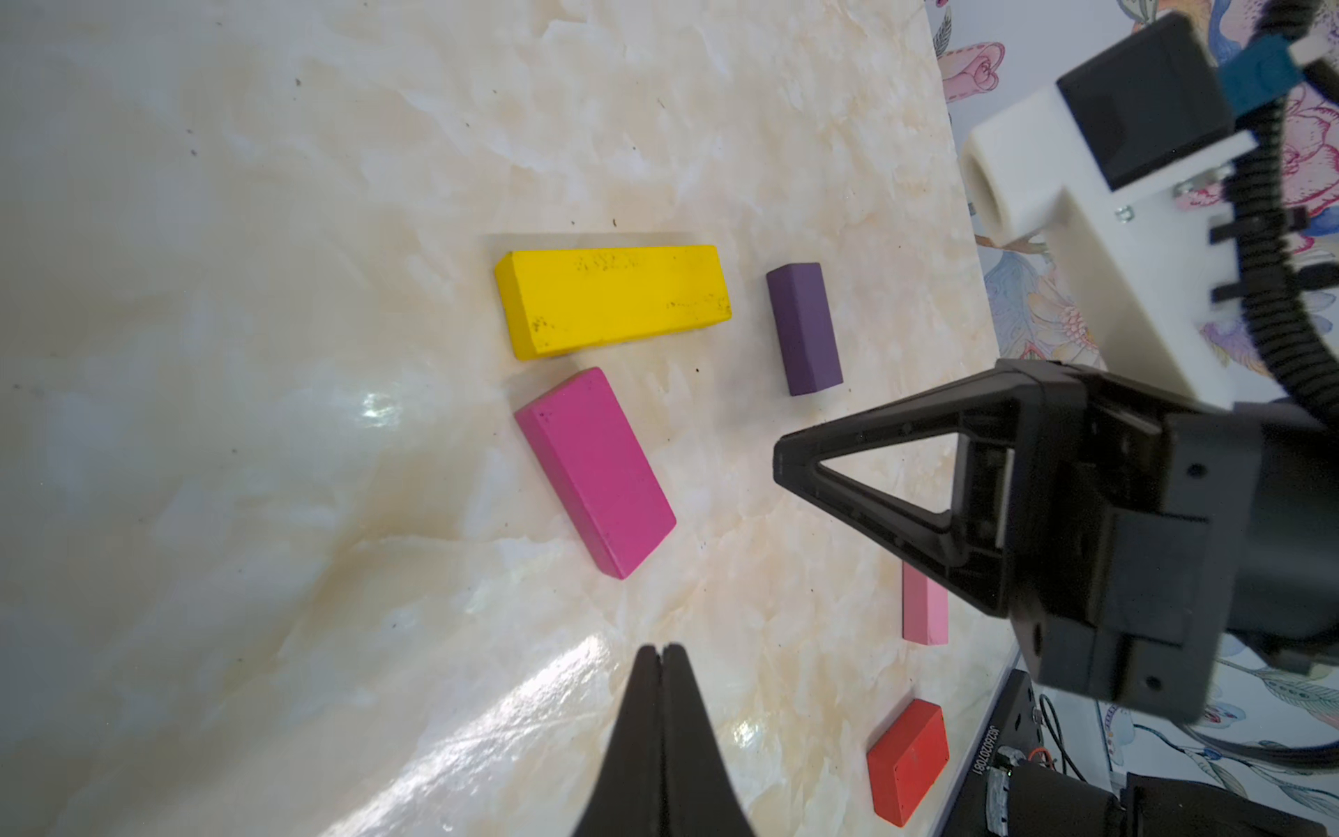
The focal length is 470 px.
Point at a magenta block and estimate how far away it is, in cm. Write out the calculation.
Position in the image: (593, 471)
Edges: (555, 388), (645, 558)
Size in pixels = √((645 − 555)² + (558 − 388)²) = 192 px
Real size ≈ 6.0 cm
Distance from the camera = focal length × real size ÷ size in pixels = 470 × 6.0 ÷ 192 = 14.7 cm
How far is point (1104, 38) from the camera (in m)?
0.41
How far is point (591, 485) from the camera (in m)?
0.15
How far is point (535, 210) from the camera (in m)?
0.16
